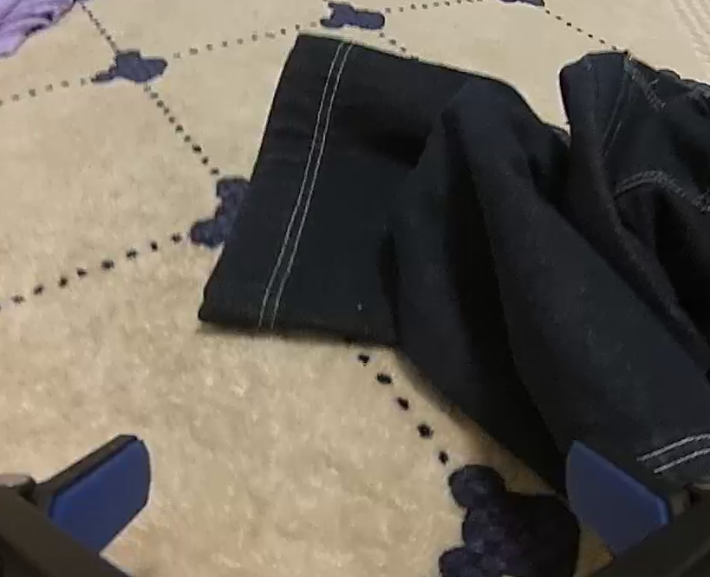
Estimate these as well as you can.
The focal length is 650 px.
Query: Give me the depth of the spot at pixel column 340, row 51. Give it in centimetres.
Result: 36.2 cm.
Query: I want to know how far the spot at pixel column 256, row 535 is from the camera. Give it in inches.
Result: 8.9 in.
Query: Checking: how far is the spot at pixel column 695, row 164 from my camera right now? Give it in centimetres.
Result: 24.1 cm.
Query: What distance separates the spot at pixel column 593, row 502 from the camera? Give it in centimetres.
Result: 12.0 cm.
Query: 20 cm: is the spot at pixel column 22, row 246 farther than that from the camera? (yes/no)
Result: Yes.
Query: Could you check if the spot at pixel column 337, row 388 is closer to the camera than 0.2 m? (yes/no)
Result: No.
